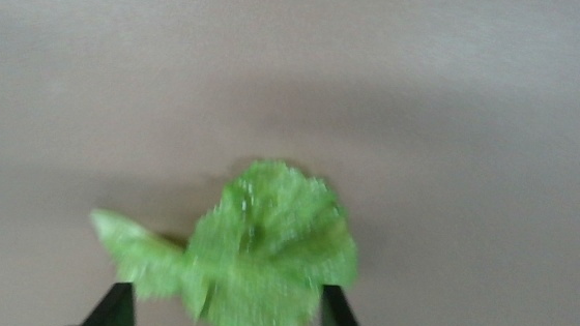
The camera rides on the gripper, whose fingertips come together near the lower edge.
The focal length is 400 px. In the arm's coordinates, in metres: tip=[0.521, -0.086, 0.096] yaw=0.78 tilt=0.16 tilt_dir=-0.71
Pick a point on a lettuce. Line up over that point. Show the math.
Lettuce: pixel (254, 256)
Where the gripper would land: (233, 228)
Gap right in the image ≈ 0.013 m
Gap up in the image ≈ -0.020 m
Image right, in the arm's axes = (cos(yaw), sin(yaw)) = (cos(0.78), sin(0.78)) = (0.711, 0.703)
Image up, in the arm's axes = (-sin(yaw), cos(yaw)) = (-0.703, 0.711)
Move = gap right × image right + gap up × image up = 0.013 × (0.711, 0.703) + (-0.020) × (-0.703, 0.711) = (0.023, -0.005) m
Target = tip + move = (0.521, -0.086) + (0.023, -0.005) = (0.544, -0.091) m
Length of the move = √(0.023² + (-0.005)²) = 0.024 m
Lined up before the move (within 0.02 m)? 0.024 ≥ 0.02, so no
